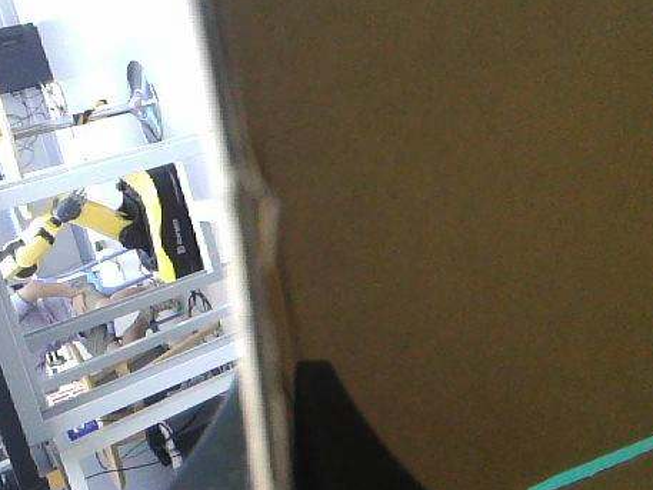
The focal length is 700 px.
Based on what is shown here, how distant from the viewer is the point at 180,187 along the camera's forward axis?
2.958 m

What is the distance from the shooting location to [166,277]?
323.4cm

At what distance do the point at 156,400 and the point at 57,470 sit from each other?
1.064 ft

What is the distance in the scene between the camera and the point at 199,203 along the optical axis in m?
2.795

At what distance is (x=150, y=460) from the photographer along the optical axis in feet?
7.779

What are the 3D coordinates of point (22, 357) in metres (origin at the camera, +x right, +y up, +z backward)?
(-0.725, -0.270, -1.656)

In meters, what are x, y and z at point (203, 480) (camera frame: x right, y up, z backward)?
(-0.014, -0.027, -0.081)

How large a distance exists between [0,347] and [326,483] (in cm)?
173.8

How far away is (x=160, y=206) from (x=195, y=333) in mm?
757

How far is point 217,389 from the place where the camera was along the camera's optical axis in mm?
1934

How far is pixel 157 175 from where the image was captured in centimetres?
305.5

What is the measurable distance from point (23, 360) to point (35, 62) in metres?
4.104

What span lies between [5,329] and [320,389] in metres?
1.719

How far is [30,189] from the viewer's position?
1.745 m

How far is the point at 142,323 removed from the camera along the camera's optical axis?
3.308 meters

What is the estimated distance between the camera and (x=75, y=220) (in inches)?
133.49

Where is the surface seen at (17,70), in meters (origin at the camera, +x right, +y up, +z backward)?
(-2.278, 1.290, -5.092)

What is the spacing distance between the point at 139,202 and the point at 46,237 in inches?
18.73
